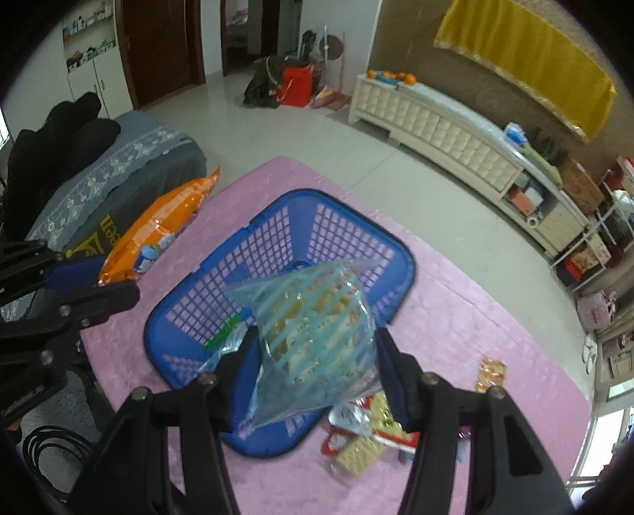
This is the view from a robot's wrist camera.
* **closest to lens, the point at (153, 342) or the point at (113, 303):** point at (113, 303)
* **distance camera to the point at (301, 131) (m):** 1.350
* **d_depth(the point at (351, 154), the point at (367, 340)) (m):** 1.162
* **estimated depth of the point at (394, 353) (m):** 0.085
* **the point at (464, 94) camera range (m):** 1.068
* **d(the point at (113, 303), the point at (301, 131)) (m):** 1.541
